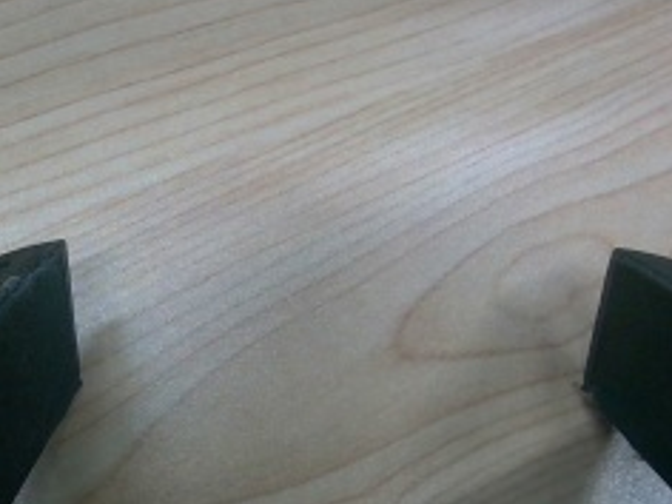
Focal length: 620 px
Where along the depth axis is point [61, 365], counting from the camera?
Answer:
Roughly 7.9 cm.
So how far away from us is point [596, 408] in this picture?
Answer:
Roughly 10.3 cm.
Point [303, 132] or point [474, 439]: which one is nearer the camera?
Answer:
Point [474, 439].
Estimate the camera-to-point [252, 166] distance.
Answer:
Roughly 11.7 cm.
